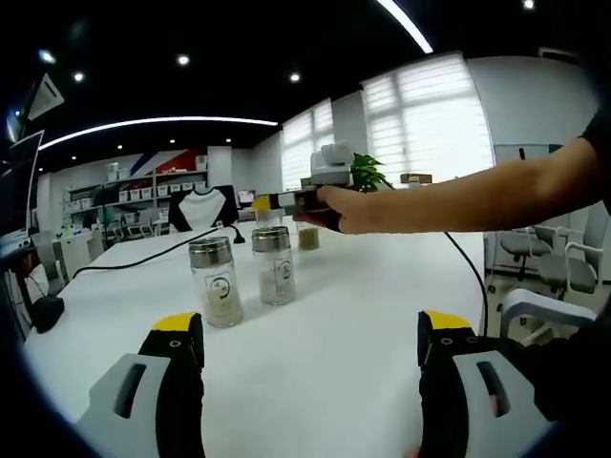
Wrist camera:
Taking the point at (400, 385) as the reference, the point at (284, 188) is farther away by 13.8 feet.
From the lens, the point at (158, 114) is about 8.7 feet away.
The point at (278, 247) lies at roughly 0.7 feet from the camera.
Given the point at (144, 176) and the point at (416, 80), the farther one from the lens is the point at (144, 176).
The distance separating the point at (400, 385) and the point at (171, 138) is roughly 18.4 feet.
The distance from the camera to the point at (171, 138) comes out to 12.3 feet.
